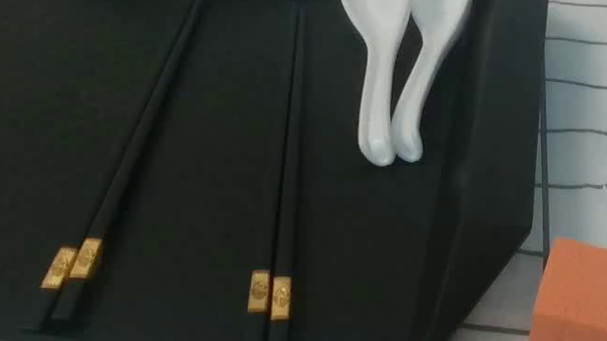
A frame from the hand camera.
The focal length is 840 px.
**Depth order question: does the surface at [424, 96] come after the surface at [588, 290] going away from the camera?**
yes

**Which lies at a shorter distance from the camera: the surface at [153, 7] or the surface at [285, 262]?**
the surface at [285, 262]

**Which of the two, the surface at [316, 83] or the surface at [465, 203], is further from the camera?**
the surface at [316, 83]

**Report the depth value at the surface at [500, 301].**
around 0.295 meters

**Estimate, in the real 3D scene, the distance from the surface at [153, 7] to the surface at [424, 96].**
around 0.168 meters

